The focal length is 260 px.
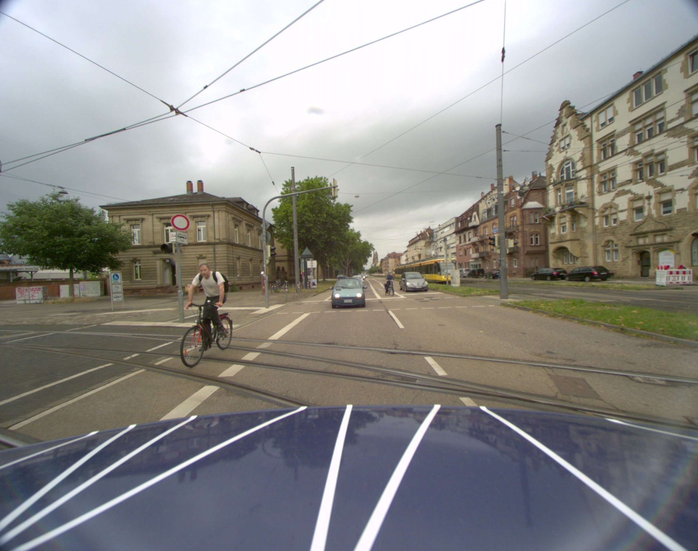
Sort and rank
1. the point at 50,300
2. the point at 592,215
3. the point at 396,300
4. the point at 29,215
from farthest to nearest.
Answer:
the point at 592,215, the point at 50,300, the point at 29,215, the point at 396,300

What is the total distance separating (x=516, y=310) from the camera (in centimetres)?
972

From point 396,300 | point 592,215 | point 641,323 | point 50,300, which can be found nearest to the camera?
point 641,323

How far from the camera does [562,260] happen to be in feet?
109

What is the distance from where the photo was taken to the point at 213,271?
27.6 metres

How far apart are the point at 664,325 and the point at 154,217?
120ft

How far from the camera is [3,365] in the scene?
5692mm

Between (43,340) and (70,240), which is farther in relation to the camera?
(70,240)

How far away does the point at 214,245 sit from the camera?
2746 centimetres

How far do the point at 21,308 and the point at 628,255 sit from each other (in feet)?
173

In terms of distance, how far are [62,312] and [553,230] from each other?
49.6 metres

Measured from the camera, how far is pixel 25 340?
27.1ft

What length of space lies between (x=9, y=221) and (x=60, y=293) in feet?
39.4

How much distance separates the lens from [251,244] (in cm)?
3424

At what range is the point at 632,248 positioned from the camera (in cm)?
2485

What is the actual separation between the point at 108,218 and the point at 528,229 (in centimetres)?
5568

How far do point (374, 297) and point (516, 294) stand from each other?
29.5 feet

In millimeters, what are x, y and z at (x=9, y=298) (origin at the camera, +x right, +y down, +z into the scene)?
(-35587, 2455, 27460)

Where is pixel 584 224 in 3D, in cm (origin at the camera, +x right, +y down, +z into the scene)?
(2720, -585, 2984)

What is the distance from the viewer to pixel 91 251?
2205 cm

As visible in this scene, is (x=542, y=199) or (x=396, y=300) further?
(x=542, y=199)

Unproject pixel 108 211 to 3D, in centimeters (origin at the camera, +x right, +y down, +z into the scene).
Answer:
(-2583, -683, 2802)

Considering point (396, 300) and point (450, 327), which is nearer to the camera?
point (450, 327)
